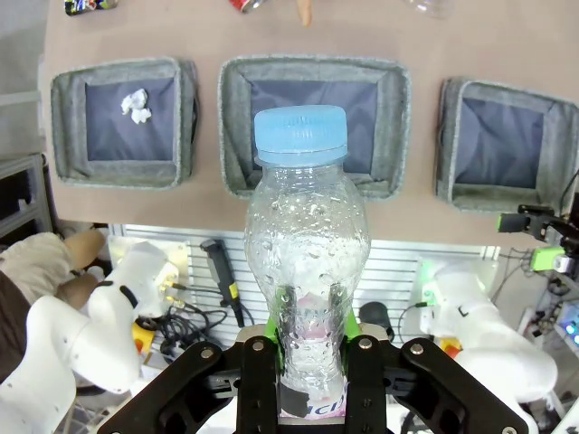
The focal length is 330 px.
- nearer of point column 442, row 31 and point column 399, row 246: point column 442, row 31
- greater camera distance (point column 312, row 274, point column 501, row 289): point column 501, row 289
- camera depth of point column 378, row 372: 93 mm
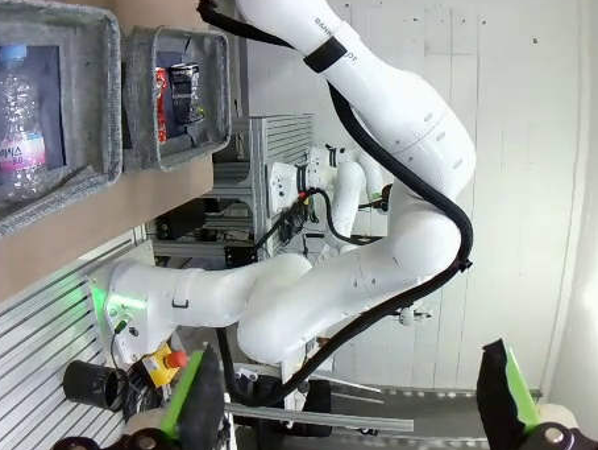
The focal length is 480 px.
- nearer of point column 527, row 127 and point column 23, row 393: point column 23, row 393
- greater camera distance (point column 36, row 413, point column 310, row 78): point column 310, row 78
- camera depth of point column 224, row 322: 878 mm
